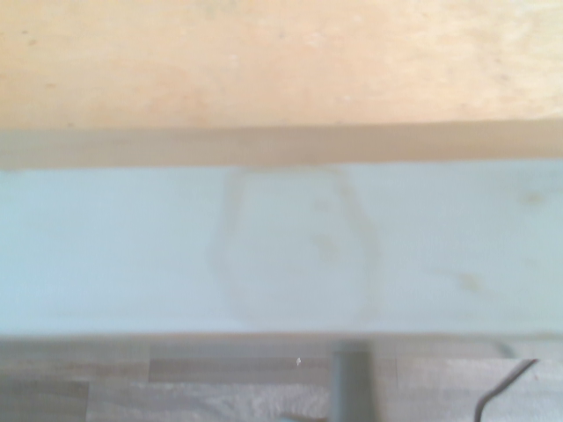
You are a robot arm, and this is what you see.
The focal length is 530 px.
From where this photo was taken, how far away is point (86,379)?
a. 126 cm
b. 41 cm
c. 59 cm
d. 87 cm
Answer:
d.
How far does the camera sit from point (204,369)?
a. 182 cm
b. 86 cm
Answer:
b.
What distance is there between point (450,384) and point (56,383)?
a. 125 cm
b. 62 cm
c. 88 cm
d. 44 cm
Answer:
b.
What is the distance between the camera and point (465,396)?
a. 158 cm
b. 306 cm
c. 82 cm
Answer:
c.
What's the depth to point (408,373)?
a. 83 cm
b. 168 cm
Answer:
a.
